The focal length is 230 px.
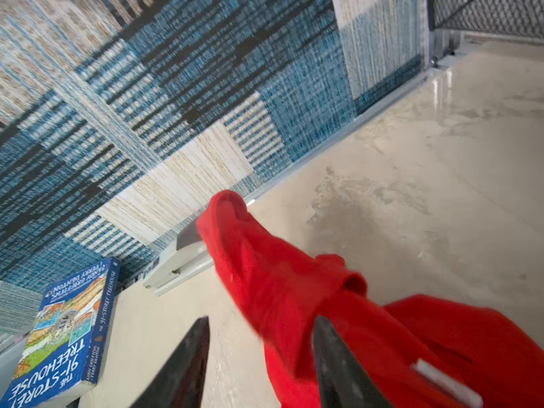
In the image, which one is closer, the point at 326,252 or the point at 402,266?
the point at 402,266

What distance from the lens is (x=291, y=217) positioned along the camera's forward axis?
0.31 m

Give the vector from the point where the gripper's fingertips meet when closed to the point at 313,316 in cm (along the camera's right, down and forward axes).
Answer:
(2.7, 0.5, 2.5)

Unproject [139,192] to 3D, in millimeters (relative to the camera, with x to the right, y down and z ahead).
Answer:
(-220, -18, 371)

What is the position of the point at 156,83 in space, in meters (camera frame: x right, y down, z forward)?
(-0.152, -0.148, 0.293)

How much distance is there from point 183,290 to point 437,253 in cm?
30.0

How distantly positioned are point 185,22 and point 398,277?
347 mm

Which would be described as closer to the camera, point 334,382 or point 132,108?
point 334,382

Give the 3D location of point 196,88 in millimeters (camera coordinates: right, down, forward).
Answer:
(-105, -149, 312)

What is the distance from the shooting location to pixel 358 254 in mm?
240

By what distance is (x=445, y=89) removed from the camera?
0.31 m

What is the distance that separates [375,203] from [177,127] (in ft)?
0.94

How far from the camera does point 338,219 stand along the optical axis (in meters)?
0.27

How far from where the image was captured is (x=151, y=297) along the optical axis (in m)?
0.34

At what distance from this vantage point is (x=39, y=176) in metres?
0.31

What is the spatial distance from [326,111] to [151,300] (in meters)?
0.40

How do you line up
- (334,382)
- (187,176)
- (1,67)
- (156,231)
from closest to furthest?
(334,382)
(1,67)
(187,176)
(156,231)

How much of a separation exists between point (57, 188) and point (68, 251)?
4.99 inches

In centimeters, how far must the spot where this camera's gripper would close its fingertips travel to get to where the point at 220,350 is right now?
18.7

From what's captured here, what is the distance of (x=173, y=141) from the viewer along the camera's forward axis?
343 millimetres

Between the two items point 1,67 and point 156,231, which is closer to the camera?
point 1,67

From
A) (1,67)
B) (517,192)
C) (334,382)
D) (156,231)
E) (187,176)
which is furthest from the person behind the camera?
(156,231)

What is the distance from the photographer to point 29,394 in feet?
0.95

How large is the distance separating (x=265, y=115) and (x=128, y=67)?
19.4 cm

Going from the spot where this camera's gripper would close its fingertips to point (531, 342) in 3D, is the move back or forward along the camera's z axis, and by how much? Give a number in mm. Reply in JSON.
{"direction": "forward", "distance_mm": 56}

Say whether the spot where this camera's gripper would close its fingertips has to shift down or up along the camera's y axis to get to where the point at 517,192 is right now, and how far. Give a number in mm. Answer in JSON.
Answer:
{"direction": "up", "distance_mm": 59}

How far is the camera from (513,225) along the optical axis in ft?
0.65
